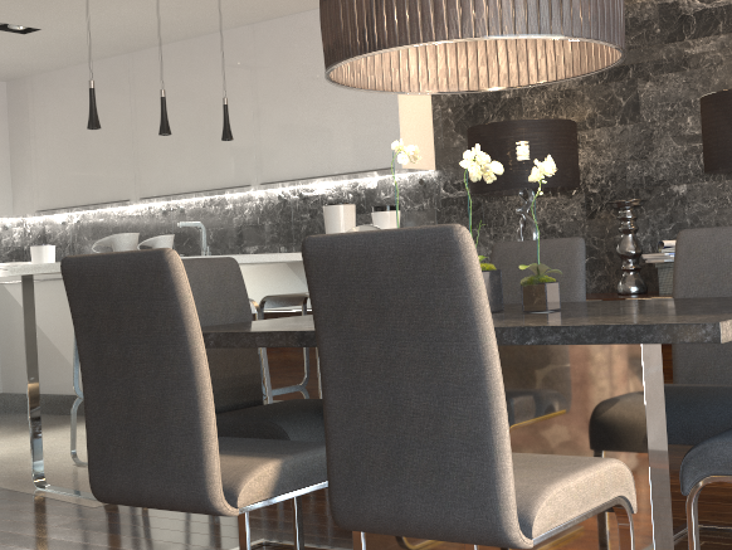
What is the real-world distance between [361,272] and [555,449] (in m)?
1.02

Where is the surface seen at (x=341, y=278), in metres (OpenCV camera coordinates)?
(-0.04, 0.01, 2.01)

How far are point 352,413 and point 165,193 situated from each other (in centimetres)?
576

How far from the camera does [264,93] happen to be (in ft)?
23.0

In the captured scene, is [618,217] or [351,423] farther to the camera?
[618,217]

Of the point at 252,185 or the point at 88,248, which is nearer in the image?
the point at 252,185

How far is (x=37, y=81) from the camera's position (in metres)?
8.38

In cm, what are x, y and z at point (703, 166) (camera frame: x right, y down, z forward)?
(176, -56, 569)

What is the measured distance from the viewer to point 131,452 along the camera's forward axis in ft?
7.98

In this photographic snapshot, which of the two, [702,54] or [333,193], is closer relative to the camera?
[702,54]

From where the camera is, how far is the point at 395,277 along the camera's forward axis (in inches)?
76.3

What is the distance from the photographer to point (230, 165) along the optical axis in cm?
722

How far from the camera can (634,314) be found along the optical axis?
247 cm

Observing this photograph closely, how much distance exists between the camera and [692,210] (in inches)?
226

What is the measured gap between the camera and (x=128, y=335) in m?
2.39

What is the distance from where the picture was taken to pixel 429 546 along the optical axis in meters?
3.00

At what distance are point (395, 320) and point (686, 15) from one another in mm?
4328

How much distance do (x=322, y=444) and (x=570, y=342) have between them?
0.70 metres

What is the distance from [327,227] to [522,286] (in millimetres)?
3689

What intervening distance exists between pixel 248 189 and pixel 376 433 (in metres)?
5.43

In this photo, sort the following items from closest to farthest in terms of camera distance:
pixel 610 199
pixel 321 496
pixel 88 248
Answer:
1. pixel 321 496
2. pixel 610 199
3. pixel 88 248

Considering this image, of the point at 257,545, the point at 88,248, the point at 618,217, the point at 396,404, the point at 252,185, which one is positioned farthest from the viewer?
the point at 88,248

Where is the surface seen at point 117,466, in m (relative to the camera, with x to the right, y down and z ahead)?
(-0.54, 0.42, 2.46)
